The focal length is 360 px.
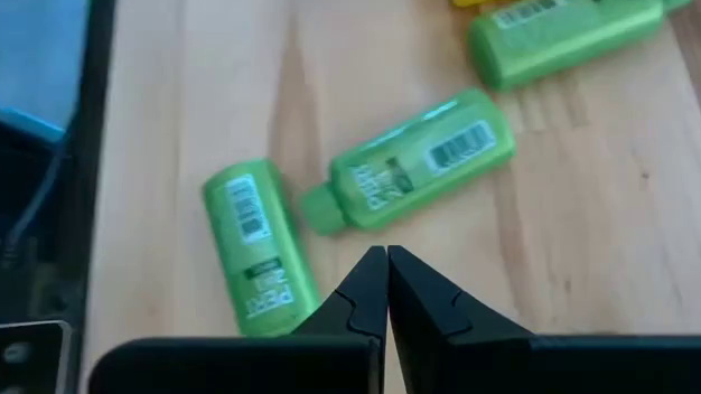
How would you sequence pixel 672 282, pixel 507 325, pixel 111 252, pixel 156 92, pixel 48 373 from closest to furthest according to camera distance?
pixel 507 325 → pixel 672 282 → pixel 48 373 → pixel 111 252 → pixel 156 92

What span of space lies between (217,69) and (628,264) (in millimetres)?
233

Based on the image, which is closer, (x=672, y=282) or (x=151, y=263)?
(x=672, y=282)

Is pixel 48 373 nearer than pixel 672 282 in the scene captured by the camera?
No

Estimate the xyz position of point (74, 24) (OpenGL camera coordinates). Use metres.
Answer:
(-0.186, 0.116, -0.244)

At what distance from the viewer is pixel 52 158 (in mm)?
213

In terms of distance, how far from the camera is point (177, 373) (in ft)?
0.113

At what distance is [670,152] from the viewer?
0.527 ft

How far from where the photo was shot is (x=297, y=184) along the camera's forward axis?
0.621ft

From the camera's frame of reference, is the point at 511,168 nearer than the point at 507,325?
No

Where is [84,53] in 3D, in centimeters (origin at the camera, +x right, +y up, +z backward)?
(-17.3, 9.3, -23.6)

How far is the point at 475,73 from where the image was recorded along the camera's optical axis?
0.610 feet

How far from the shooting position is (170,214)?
19.8 centimetres

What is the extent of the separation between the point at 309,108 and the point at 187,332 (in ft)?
0.432

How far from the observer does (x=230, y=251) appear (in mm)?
160

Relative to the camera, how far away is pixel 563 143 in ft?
0.557

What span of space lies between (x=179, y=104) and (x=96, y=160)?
2.32 inches

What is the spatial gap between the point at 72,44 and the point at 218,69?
0.367ft

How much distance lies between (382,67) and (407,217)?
0.274 feet

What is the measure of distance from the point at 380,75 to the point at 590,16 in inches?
3.92

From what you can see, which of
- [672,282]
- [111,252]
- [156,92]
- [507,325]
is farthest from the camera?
[156,92]

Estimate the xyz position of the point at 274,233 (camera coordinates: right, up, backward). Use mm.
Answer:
(-33, -16, -159)

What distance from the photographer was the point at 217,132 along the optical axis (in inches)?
8.07
